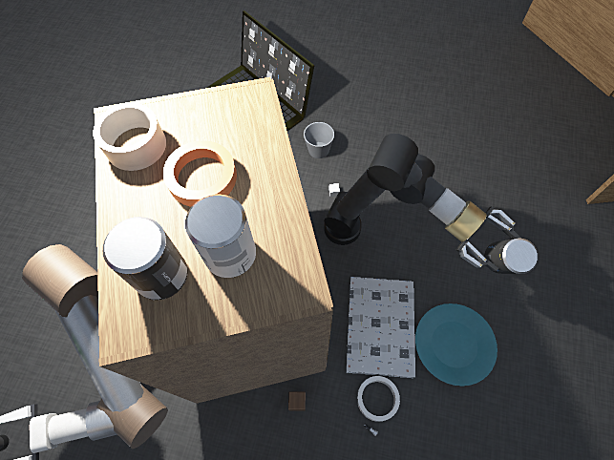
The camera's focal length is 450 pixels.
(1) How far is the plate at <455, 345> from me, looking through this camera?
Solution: 1.082 meters.
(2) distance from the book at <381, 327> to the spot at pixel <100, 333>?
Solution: 0.678 meters.
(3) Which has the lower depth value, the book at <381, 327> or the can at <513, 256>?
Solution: The can.
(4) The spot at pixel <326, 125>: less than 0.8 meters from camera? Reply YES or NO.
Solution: NO.
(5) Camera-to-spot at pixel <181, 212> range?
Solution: 0.672 meters.
